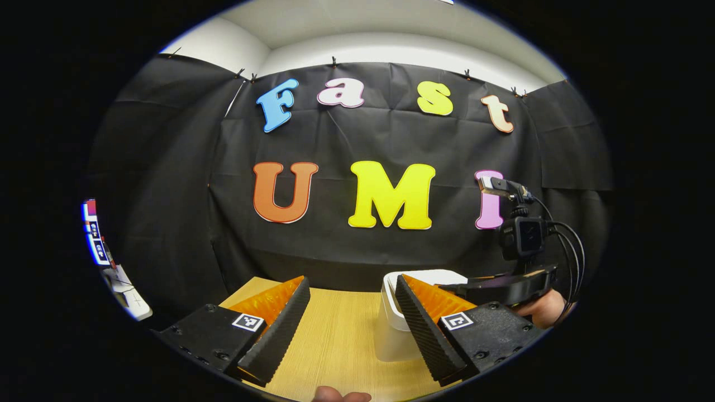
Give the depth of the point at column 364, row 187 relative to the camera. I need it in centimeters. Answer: About 65.2 centimeters
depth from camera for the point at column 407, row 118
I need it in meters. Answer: About 0.643 meters
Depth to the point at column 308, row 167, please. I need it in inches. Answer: About 25.7 inches
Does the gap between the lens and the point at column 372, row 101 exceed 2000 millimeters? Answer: No
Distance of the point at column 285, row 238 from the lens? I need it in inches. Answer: About 25.8 inches
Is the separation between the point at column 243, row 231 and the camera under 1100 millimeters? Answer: Yes
